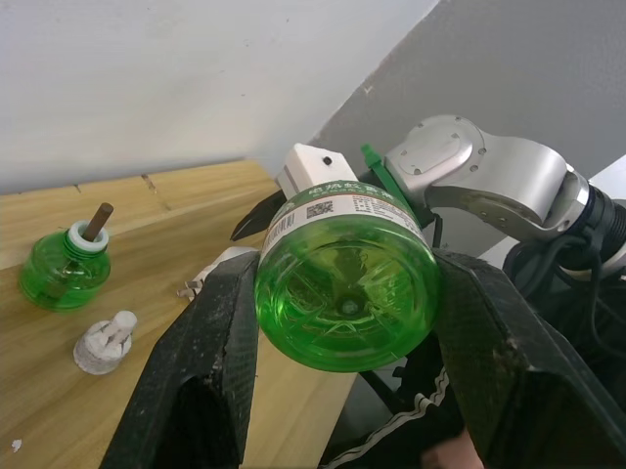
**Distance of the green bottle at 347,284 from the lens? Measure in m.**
0.094 meters

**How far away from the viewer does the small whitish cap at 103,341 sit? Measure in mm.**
229 millimeters

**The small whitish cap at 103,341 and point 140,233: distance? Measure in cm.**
11.2 centimeters

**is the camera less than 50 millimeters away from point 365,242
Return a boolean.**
false

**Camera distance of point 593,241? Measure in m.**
0.272 meters

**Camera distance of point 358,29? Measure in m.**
0.501 meters

